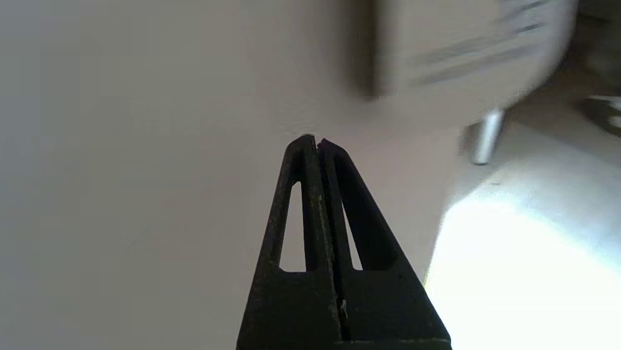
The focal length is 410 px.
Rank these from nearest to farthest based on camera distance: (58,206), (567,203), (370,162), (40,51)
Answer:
(40,51) < (58,206) < (370,162) < (567,203)

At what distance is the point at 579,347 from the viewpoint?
952 mm

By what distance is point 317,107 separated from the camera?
23.1cm

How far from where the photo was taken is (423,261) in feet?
1.58

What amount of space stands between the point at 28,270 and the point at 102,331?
7.4cm

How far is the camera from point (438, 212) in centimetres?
40.8

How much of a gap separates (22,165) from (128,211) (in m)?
0.06

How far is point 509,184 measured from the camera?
1.28 meters

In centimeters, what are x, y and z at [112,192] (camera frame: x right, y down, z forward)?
(-10.0, 0.9, 19.6)

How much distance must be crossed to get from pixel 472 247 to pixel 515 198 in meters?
0.23

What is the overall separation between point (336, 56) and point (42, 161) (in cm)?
15.2

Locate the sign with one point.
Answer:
[466,18]

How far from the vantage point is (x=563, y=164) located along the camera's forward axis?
51.66 inches

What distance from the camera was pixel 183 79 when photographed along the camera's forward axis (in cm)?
17.9

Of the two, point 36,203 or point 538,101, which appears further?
point 538,101

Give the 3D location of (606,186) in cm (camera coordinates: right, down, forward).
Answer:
(86.3, 3.3, 124.2)

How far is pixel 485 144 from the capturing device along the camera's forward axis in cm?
129.8
